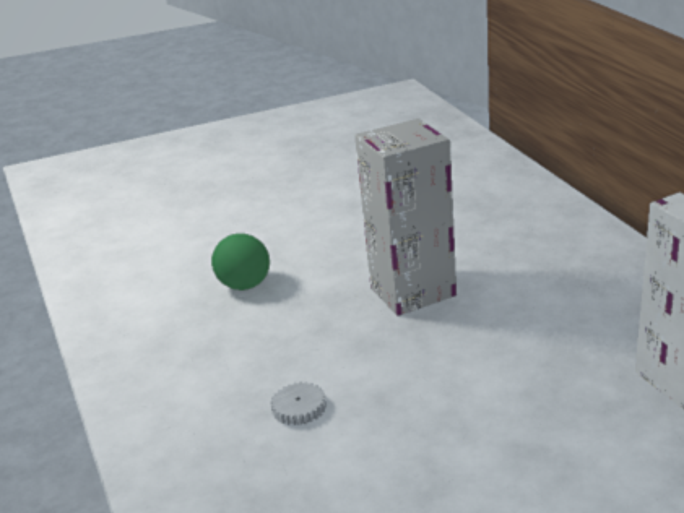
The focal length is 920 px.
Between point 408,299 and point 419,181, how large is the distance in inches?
5.59

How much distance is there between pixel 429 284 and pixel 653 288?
0.276m

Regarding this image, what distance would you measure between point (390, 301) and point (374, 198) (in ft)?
0.402

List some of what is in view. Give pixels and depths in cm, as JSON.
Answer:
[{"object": "box", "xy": [408, 215], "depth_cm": 97.5}, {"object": "ball", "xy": [241, 262], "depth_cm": 106.9}, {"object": "gear", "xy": [298, 403], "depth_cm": 90.3}]

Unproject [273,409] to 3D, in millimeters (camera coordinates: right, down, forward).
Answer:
(-65, 148, 900)

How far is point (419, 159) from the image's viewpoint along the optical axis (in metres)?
0.951

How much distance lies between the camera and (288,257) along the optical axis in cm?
116.7

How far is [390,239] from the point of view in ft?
3.214

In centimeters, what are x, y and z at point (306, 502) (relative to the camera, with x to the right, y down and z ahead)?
(-3.1, 21.3, 80.4)

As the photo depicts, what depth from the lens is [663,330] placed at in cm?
83.7

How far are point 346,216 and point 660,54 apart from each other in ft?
1.613

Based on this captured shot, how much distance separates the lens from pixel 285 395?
0.916 m

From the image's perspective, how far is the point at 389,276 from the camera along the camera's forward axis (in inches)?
40.05

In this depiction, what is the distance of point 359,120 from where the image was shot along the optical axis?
1521 millimetres

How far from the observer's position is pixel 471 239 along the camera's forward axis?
116.1cm
